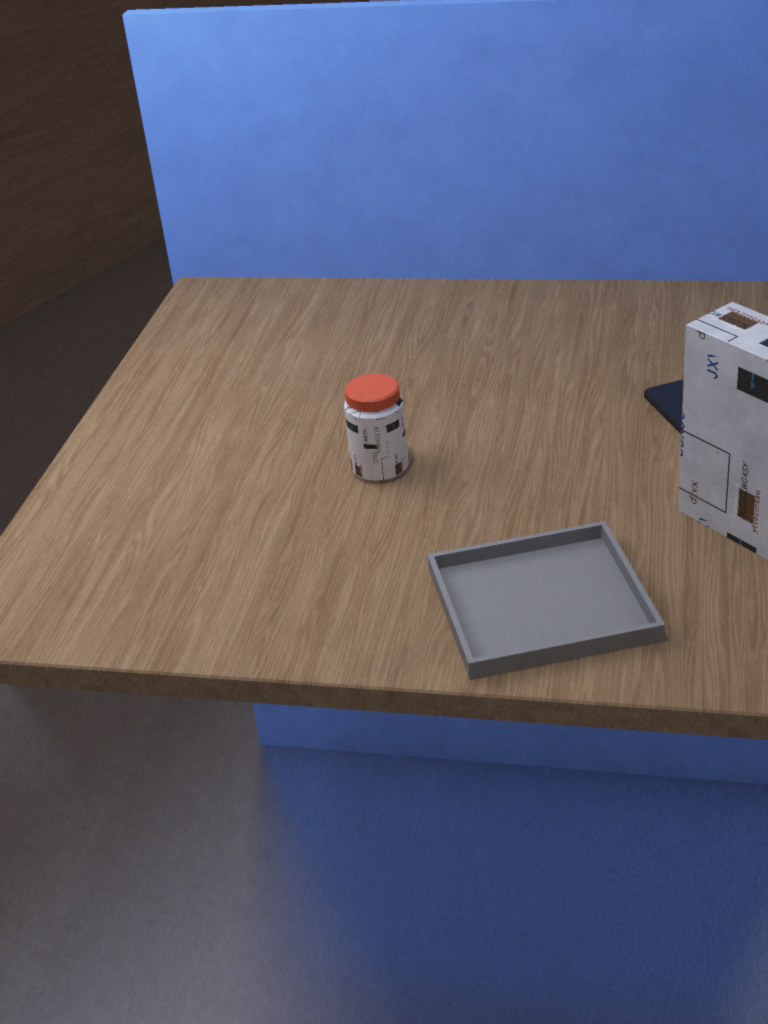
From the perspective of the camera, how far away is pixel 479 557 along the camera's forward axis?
4.389 ft

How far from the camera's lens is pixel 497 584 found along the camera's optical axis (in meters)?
1.31

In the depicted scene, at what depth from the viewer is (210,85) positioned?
1760 mm

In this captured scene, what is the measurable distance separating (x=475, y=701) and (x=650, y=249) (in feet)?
2.63

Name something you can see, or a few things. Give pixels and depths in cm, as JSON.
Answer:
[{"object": "jar", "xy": [376, 427], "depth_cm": 142.6}]

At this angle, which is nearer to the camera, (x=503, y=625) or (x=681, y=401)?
(x=503, y=625)

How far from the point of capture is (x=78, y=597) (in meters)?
1.35

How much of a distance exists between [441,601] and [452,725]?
107.4 centimetres

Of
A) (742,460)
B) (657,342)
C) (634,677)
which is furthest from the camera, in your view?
(657,342)

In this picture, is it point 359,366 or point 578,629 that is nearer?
point 578,629

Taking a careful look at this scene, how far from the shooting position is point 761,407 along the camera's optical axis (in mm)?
1232

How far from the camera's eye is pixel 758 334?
48.74 inches

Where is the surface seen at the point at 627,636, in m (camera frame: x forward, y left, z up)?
(1.217, -0.212, -0.108)

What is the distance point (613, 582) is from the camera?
1.30 metres

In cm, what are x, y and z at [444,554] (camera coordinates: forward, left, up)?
(132.8, -5.7, -4.0)

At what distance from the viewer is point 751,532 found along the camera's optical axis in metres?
1.31

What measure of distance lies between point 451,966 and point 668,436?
941 mm

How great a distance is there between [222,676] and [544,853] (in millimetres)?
1102
